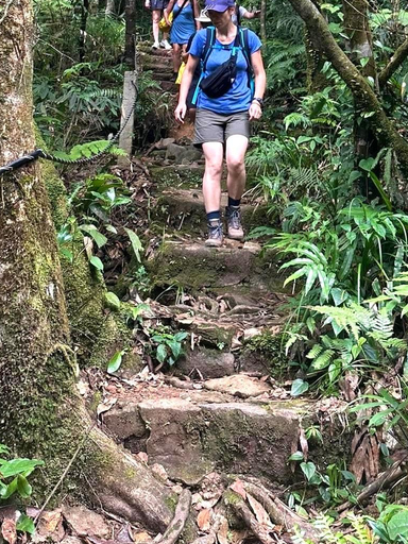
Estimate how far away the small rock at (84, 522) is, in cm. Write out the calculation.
Edge pixels: (64, 519), (109, 525)
True size ≈ 20.5 cm
Size in the image = √((109 - 64)² + (525 - 519)²) = 45 px
Focal length ≈ 520 px
Distance from the camera = focal length · true size / size in the image = 520 · 20.5 / 45 = 236.9 cm
